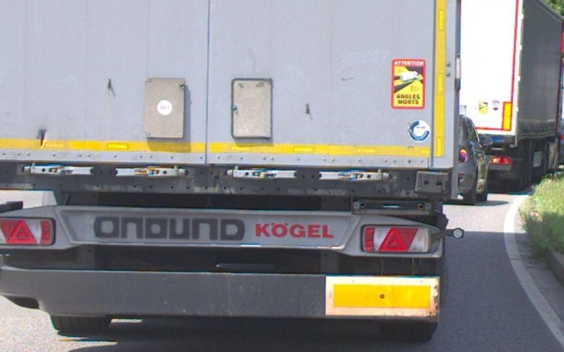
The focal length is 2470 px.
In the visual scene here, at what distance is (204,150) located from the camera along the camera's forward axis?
40.8ft

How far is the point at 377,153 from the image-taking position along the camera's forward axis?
1236 centimetres

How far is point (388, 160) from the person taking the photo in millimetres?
12404

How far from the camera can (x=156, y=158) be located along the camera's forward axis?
489 inches

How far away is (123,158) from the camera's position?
40.8ft

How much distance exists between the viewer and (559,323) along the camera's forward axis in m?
16.9

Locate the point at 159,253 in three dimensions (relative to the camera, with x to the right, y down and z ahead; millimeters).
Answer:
(-667, 423, 13510)

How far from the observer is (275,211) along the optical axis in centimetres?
1573

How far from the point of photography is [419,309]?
41.0ft

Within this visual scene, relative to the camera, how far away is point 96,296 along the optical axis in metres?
12.6

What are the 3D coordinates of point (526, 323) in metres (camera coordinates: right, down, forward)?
(1.67, 1.00, 16.86)
